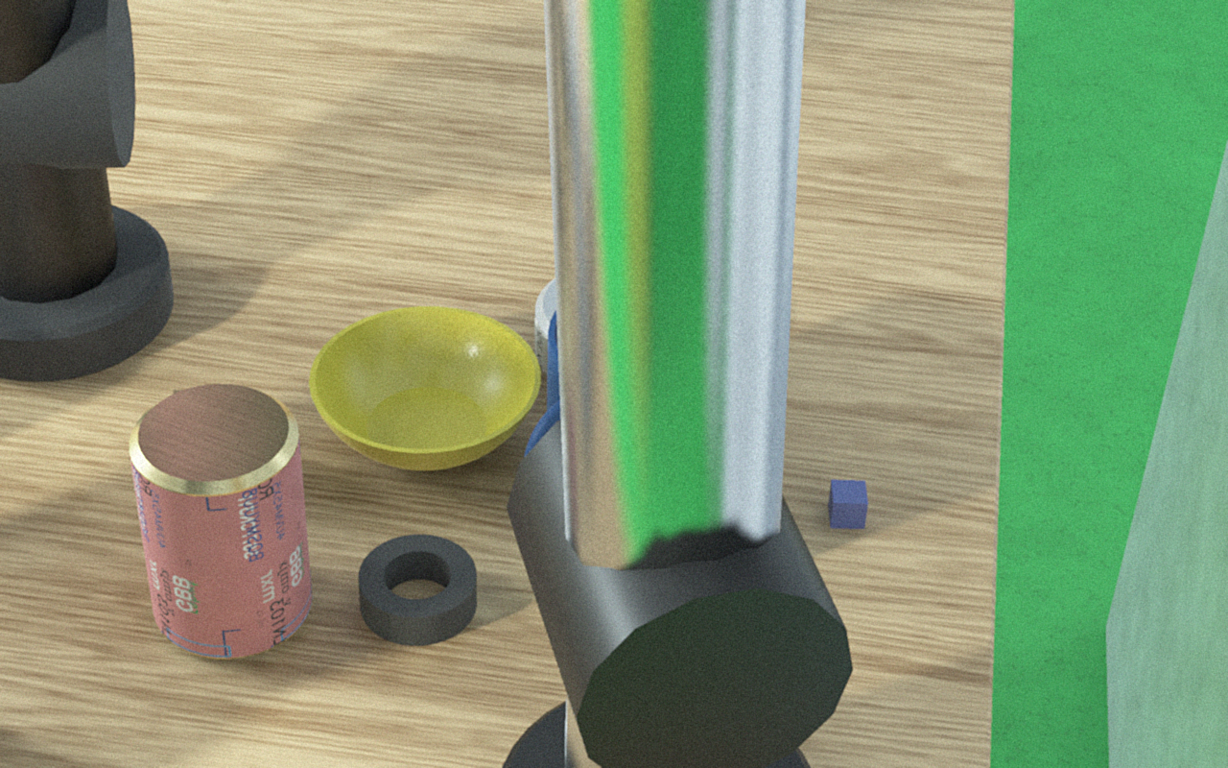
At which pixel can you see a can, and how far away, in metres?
(223, 519), 0.937 metres

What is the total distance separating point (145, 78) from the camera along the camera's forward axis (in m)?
1.381

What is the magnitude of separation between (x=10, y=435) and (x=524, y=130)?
1.288 feet

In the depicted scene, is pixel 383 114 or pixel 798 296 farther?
pixel 383 114

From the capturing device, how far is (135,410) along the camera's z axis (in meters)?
1.131

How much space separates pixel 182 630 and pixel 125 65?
12.10 inches

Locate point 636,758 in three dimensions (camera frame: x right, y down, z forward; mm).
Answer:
(8, 137, 790)

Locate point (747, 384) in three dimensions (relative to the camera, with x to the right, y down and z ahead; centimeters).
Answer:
(4.4, 0.0, 71.5)

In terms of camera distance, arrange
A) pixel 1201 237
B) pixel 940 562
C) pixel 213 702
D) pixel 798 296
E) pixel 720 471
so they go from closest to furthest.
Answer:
1. pixel 720 471
2. pixel 213 702
3. pixel 940 562
4. pixel 798 296
5. pixel 1201 237

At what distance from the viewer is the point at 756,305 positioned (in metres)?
0.695

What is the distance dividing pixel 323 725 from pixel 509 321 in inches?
12.03

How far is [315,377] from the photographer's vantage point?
3.604 ft

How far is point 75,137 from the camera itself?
3.500 feet

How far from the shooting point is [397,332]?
1145 millimetres

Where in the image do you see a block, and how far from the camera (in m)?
(847, 504), 1.067 m

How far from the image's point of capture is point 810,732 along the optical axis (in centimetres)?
80.7

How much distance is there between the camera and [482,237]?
1.259m

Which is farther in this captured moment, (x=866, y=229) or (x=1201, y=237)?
(x=1201, y=237)

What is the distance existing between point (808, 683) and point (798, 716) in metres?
0.018
